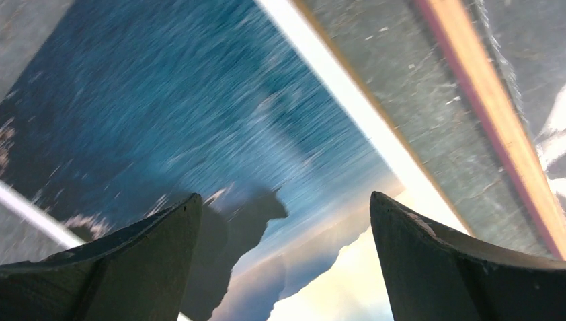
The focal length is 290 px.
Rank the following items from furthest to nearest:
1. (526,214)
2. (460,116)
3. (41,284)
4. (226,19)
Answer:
(526,214) → (460,116) → (226,19) → (41,284)

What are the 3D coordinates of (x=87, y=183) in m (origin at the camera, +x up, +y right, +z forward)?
(-0.020, -0.169, 0.252)

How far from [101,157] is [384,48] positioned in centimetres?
23.7

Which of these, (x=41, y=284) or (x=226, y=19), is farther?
(x=226, y=19)

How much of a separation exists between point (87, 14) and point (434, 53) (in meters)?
0.239

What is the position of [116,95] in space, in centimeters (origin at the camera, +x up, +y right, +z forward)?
(4.8, -12.5, 21.9)

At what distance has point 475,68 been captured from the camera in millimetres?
200

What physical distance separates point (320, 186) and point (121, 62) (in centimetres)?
17.6

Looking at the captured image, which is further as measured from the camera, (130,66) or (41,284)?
(130,66)

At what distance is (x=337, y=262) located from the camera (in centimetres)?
27.1

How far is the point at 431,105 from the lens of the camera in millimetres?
212

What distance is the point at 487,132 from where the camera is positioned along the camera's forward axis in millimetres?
218

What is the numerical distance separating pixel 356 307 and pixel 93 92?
0.307m

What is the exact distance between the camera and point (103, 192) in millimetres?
255

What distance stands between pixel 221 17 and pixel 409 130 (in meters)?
0.158

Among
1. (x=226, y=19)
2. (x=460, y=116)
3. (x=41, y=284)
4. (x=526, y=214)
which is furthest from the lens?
(x=526, y=214)

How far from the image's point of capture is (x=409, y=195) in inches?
9.39

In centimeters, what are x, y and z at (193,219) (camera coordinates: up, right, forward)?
(-2.7, -4.1, 13.5)

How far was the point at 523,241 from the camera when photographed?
255 mm

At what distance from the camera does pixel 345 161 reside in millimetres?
230

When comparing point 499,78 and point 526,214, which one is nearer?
point 499,78

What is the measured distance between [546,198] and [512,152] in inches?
2.29

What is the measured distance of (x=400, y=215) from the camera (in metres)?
0.107
